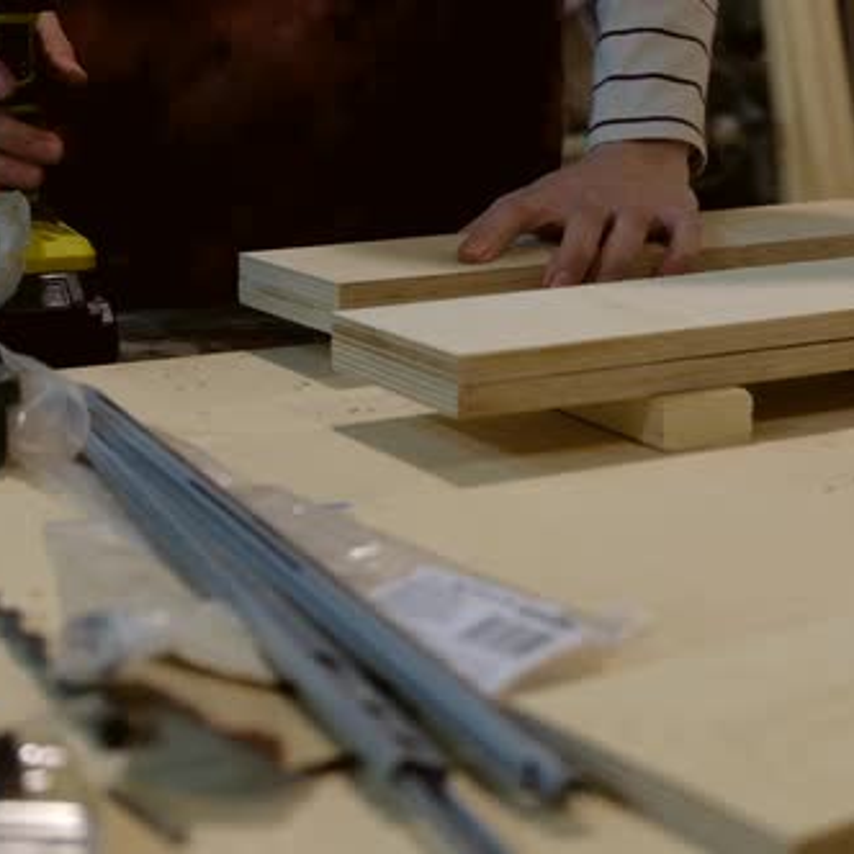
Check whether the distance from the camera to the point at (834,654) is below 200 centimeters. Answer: Yes.
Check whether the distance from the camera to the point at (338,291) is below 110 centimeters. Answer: No.
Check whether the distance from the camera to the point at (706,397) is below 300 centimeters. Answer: Yes.
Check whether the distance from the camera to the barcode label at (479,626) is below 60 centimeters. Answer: No.
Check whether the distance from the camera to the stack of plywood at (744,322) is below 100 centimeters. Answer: No.
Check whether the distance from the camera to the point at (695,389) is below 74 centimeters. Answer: No.
